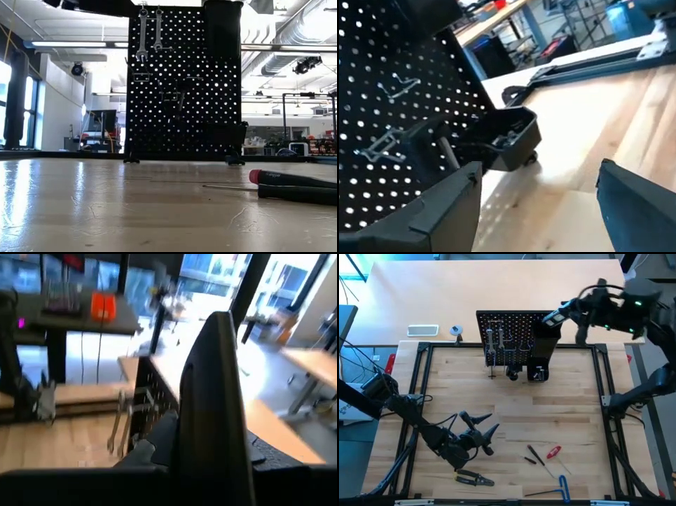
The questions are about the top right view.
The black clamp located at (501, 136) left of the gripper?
yes

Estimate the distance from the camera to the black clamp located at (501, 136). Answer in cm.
49.5

